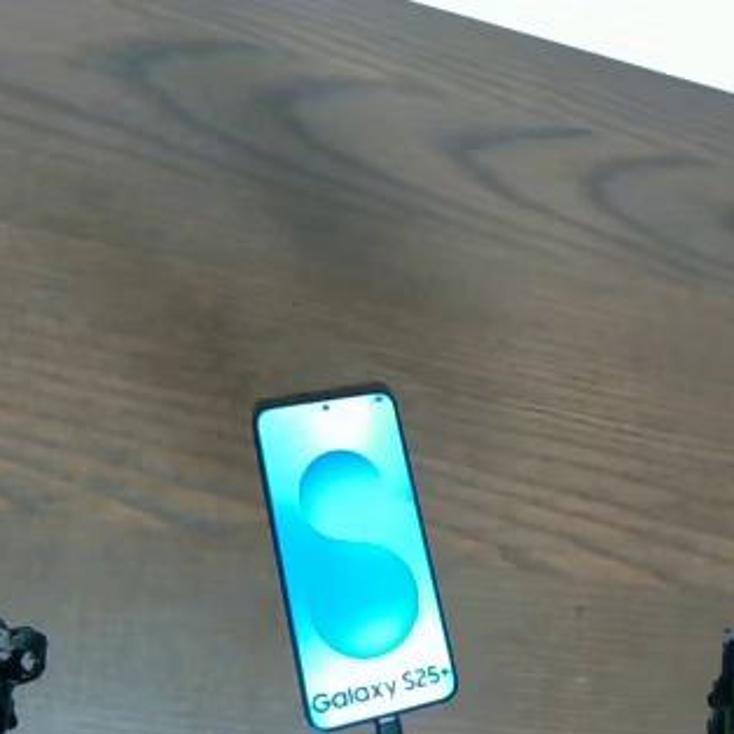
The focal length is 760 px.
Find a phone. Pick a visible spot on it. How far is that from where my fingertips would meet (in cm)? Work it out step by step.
Where the fingertips would meet: pixel (365, 690), depth ≈ 9.5 cm
Phone: pixel (370, 632), depth ≈ 36.7 cm
Ahead = object depth - fingertip depth = 36.7 - 9.5 = 27.2 cm
Right of the fingertips ≈ 0.0 cm
Down from the fingertips ≈ 6.8 cm
Distance = √(ahead² + right² + down²) = √(27.2² + 0.0² + 6.8²) = 28.0 cm
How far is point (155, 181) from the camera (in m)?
0.41
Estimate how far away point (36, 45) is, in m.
0.41
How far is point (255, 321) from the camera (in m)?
0.40
